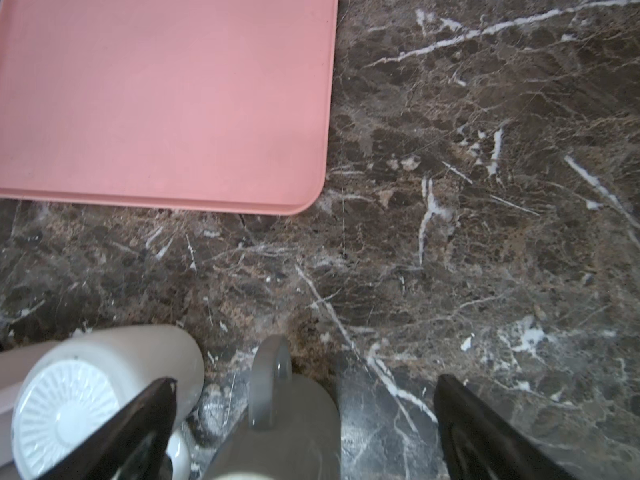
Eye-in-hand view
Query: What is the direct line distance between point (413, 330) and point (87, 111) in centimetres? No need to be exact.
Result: 38 centimetres
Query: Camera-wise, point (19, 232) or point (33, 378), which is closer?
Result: Point (33, 378), by the look of it.
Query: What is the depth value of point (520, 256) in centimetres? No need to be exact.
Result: 23 centimetres, roughly.
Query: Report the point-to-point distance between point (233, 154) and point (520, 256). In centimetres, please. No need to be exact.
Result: Somewhere around 26 centimetres.
